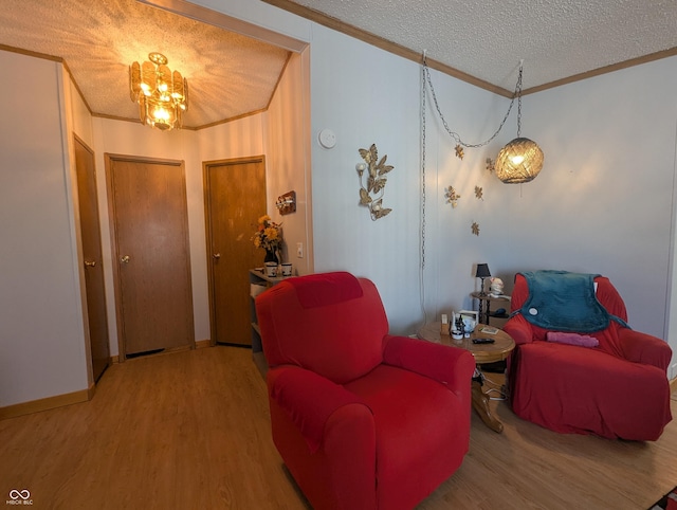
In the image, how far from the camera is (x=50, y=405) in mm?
2236

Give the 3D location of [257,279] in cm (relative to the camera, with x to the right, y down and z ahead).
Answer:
(-78, 24, 288)

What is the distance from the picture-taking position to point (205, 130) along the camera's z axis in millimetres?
3311

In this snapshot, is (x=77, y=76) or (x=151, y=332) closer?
(x=77, y=76)

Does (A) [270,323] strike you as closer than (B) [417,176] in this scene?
Yes

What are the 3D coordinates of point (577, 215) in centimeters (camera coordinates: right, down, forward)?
(223, -37, 278)

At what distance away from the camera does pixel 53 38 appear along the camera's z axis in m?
1.96

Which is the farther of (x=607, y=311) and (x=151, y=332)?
(x=151, y=332)

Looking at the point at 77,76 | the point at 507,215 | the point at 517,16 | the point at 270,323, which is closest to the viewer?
the point at 270,323

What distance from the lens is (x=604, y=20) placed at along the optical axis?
2.01 metres

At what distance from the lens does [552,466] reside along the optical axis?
163cm

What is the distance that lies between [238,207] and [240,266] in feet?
2.12

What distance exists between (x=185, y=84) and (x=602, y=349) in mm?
3567

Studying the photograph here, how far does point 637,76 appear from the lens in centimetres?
243

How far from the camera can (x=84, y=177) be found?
2611mm

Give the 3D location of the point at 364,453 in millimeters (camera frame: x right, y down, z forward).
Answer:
(95, 729, 1094)

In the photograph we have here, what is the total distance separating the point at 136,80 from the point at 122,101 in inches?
34.4

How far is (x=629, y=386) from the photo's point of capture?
5.60ft

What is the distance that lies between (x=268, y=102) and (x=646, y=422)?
368cm

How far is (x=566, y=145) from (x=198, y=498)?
151 inches

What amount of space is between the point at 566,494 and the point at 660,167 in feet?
8.24

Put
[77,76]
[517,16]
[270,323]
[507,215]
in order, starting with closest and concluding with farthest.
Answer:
[270,323]
[517,16]
[77,76]
[507,215]

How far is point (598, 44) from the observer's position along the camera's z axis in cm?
227
